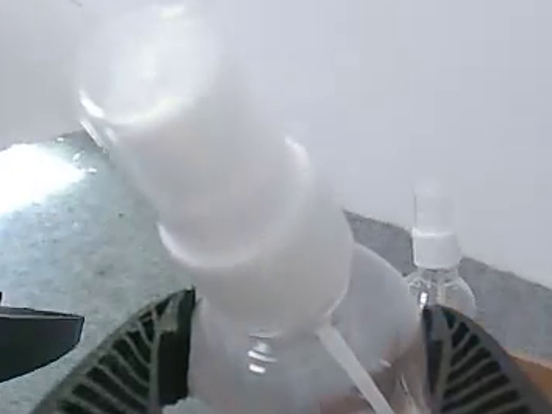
what depth is the point at (108, 302) at
(Unit: m) Answer in a sentence.
Answer:
From where the picture was taken, the point at (108, 302) is about 0.493 m away.
between the point at (96, 303) and the point at (324, 10) which is further from camera
Answer in a sentence.
Answer:
Between the point at (96, 303) and the point at (324, 10), the one lying at greater depth is the point at (324, 10).
I'd like the distance from the camera to the point at (430, 319). (Unit: m) Answer in a sentence.
Answer:
The point at (430, 319) appears at a camera distance of 0.118 m.
How far is the point at (47, 105) from where the picture was taken in m? Use a full sentence.
Answer:
The distance between the camera and the point at (47, 105) comes out to 0.919 m.
Which is at less depth: the point at (10, 185) or the point at (74, 385)? Answer in a sentence.
Answer:
Of the point at (10, 185) and the point at (74, 385), the lower depth value goes to the point at (74, 385).
